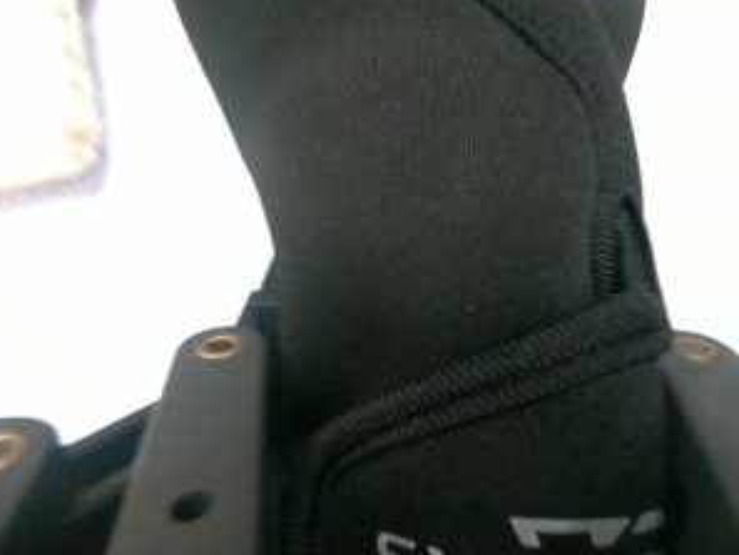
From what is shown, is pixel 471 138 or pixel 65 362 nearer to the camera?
pixel 471 138

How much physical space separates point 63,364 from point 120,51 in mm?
74

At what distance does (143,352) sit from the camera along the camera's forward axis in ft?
0.375

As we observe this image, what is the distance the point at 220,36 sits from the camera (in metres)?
0.081

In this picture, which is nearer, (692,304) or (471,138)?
(471,138)

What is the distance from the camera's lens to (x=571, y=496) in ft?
0.210

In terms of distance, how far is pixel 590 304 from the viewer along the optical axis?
0.070 m

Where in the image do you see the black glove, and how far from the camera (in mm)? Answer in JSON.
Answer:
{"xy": [449, 225], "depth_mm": 70}

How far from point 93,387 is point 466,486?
0.273 ft

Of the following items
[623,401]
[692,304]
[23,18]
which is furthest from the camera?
[23,18]

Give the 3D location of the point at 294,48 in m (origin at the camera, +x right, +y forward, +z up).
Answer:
(-0.010, 0.076, 0.032)

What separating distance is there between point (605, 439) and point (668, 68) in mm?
99

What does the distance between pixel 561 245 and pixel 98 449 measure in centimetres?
6.7

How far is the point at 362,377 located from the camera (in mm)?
75

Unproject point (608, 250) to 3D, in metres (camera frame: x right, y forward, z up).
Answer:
(0.033, 0.073, 0.004)

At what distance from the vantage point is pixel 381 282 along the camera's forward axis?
0.072 metres

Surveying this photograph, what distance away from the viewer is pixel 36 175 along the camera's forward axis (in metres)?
0.125

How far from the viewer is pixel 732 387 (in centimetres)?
6.9
